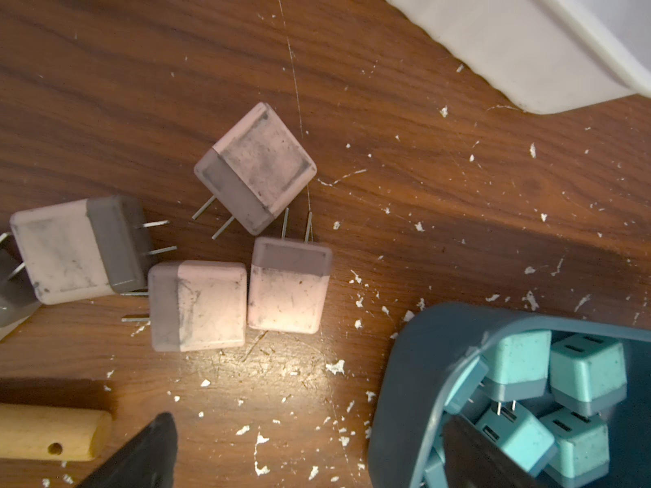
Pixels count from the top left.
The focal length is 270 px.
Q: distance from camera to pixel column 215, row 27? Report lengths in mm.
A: 138 millimetres
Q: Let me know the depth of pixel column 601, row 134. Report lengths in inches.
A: 8.4 inches
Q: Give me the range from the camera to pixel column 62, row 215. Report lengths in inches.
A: 4.2 inches
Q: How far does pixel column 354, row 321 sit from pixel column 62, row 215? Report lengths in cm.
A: 15.9 centimetres
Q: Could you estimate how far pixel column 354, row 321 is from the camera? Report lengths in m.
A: 0.179 metres
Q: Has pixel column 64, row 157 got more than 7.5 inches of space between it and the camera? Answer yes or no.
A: no
